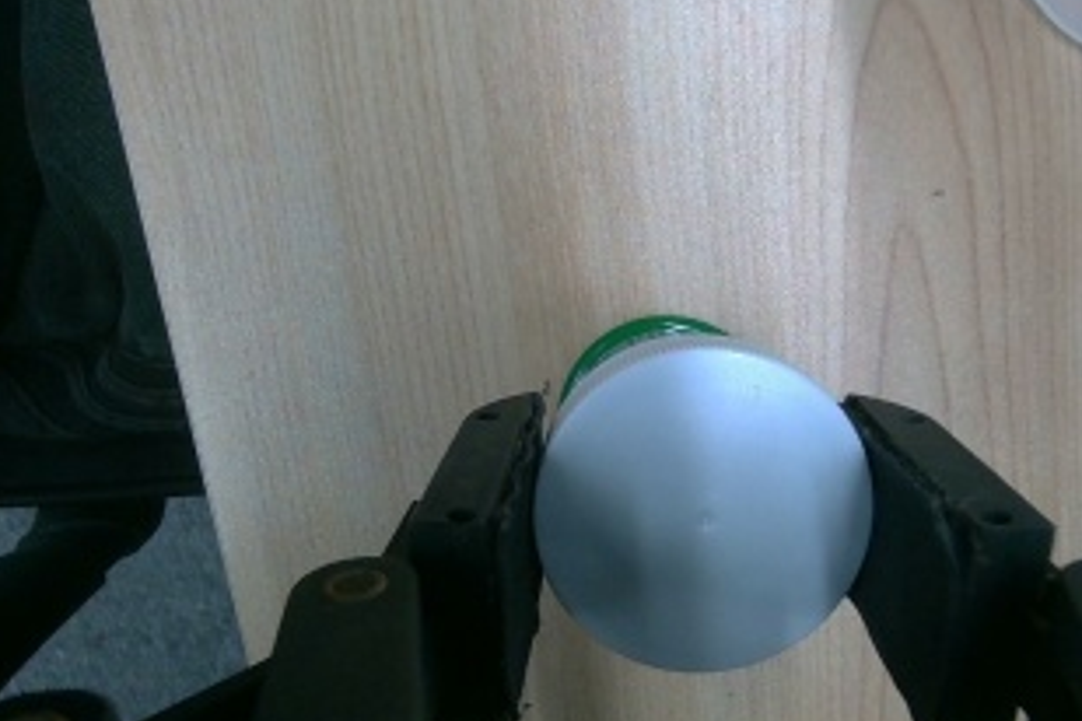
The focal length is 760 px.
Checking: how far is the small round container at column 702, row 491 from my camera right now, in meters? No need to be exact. 0.08
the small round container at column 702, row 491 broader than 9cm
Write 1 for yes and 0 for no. 0
